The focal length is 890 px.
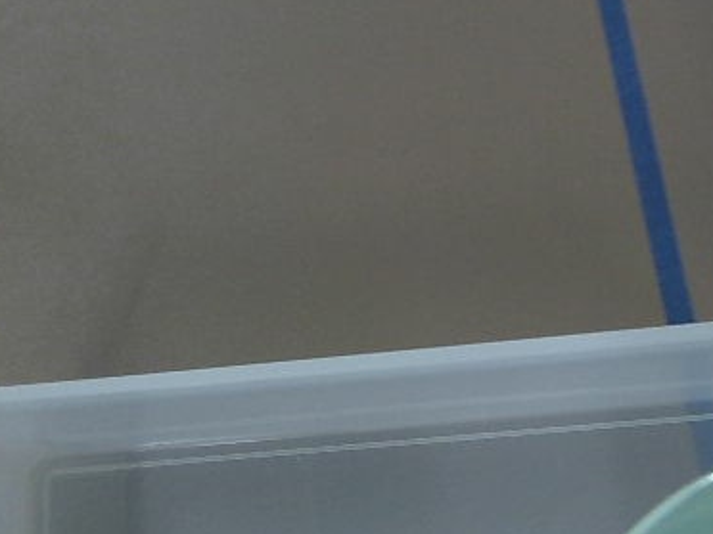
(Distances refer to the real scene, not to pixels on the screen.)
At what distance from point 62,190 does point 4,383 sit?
3.08 inches

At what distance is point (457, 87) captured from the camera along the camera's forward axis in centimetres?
34.1

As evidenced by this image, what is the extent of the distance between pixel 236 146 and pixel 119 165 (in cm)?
4.8

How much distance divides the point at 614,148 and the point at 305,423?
14.9 cm

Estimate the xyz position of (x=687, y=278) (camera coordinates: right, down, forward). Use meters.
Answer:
(0.115, 0.004, 0.304)

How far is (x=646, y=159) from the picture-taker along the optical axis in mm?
318

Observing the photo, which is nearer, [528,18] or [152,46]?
[528,18]

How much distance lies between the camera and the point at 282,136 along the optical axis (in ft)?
1.15

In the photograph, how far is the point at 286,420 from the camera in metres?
0.30

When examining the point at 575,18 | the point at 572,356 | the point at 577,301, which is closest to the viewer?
the point at 572,356

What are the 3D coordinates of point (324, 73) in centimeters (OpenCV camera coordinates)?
(-1.2, -7.5, 35.4)

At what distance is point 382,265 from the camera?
12.95 inches

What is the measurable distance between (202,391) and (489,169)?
14.7 cm

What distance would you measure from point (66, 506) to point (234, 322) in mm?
89

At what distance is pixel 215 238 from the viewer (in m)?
0.35

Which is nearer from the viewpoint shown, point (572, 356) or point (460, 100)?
point (572, 356)

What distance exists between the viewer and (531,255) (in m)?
0.32

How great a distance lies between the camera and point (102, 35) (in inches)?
14.96

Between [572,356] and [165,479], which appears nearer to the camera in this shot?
[572,356]

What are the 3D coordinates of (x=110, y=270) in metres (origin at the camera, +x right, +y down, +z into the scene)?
(-0.094, 0.002, 0.352)

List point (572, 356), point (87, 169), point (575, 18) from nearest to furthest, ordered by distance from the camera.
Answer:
point (572, 356) → point (575, 18) → point (87, 169)

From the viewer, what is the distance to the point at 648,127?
0.32 metres

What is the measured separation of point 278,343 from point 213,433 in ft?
0.13
